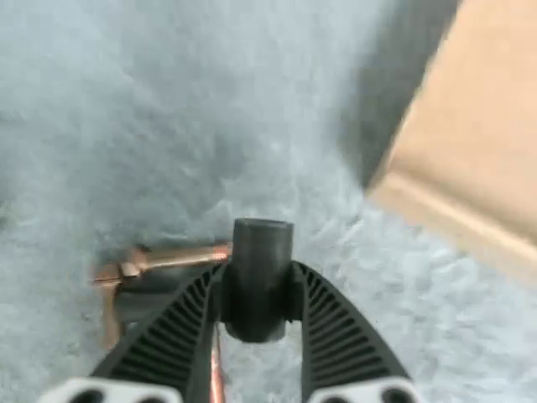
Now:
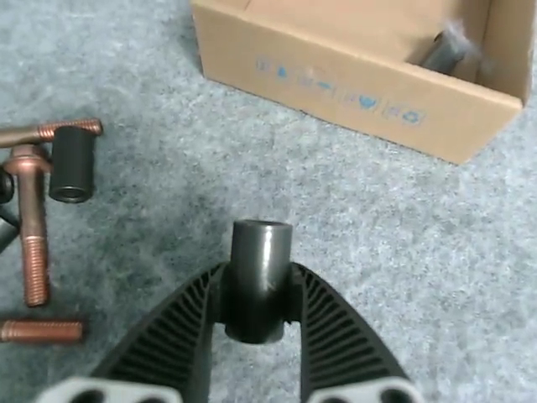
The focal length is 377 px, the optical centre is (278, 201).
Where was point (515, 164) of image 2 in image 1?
out of view
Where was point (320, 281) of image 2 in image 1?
on the gripper
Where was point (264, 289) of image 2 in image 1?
moved
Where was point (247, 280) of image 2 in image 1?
moved
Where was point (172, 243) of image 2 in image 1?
hidden
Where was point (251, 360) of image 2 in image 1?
out of view
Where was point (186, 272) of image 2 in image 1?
out of view
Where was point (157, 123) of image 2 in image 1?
[315, 249]
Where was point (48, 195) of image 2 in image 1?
hidden
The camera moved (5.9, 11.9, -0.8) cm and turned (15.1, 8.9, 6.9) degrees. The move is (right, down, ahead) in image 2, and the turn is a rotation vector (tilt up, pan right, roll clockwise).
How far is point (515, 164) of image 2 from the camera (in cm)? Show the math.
Same point in image 1: out of view, so can't triangulate
Depth ~ 20.5 cm
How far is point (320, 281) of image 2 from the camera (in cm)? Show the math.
Same point in image 1: it moves with the camera, so can't triangulate
Depth ~ 11.3 cm
